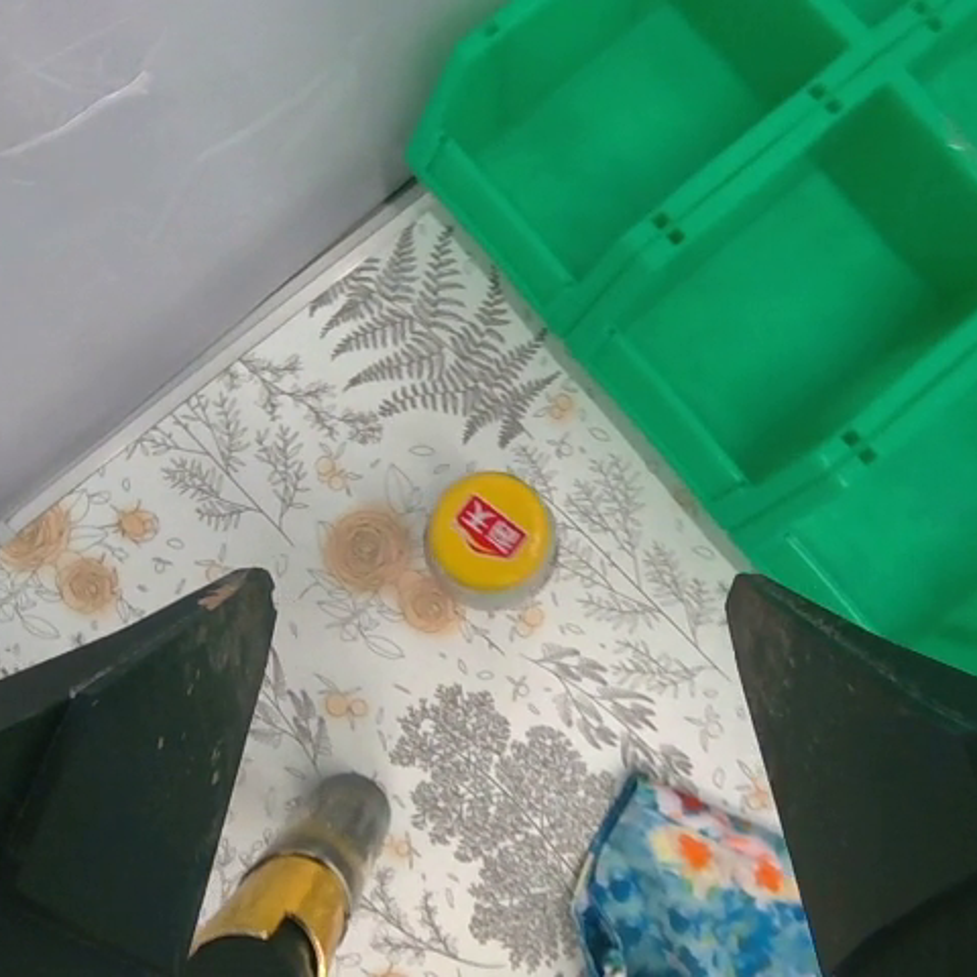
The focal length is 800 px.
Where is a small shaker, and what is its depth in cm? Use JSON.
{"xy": [281, 927], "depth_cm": 23.1}
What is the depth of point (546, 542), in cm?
21.7
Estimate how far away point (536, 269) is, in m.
0.38
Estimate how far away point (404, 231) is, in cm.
41.9
